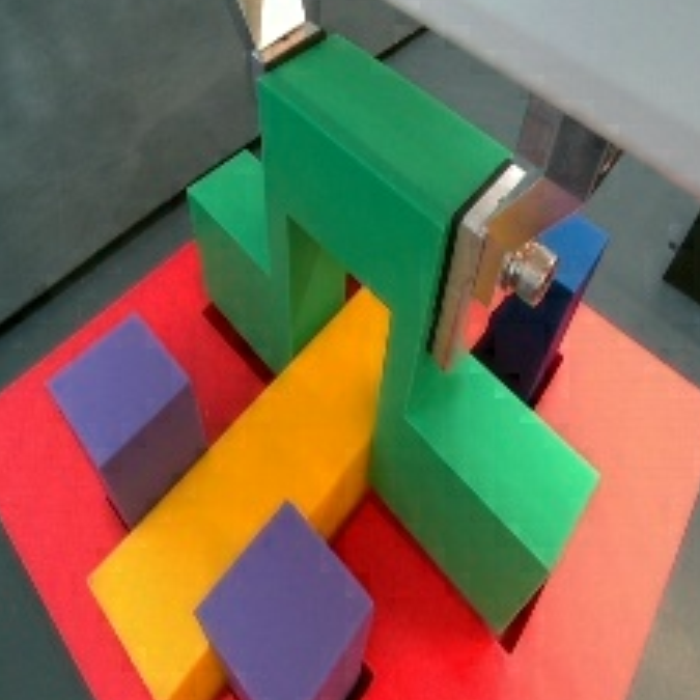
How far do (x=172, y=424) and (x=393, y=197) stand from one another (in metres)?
0.082

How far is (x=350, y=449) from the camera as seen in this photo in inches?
6.52

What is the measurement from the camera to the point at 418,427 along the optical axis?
147mm

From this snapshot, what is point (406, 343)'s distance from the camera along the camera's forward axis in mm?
133

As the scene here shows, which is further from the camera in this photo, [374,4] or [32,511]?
[374,4]

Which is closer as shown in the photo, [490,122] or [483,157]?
[483,157]

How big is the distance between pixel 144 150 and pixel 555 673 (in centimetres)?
32.1

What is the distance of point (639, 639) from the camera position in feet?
0.546

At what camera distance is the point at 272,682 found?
104 millimetres

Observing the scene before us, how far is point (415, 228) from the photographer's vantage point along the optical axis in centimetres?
11.2

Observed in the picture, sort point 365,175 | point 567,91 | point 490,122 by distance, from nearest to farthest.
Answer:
point 567,91
point 365,175
point 490,122

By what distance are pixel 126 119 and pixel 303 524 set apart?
28.2 centimetres

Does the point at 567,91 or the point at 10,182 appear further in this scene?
the point at 10,182

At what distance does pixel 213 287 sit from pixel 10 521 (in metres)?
0.103

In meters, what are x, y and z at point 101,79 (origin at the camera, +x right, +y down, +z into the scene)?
(-0.161, -0.131, 0.308)

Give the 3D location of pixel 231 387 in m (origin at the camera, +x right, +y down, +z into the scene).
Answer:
(-0.050, 0.012, 0.206)

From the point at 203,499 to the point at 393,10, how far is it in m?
0.413

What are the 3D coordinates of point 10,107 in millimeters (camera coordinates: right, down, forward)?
(-200, -107, 279)

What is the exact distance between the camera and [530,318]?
0.183 metres

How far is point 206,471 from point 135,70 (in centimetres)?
25.4

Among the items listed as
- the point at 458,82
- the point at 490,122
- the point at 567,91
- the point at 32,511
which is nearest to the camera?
the point at 567,91

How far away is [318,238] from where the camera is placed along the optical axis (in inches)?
5.58

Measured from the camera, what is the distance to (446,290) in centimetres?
11.9
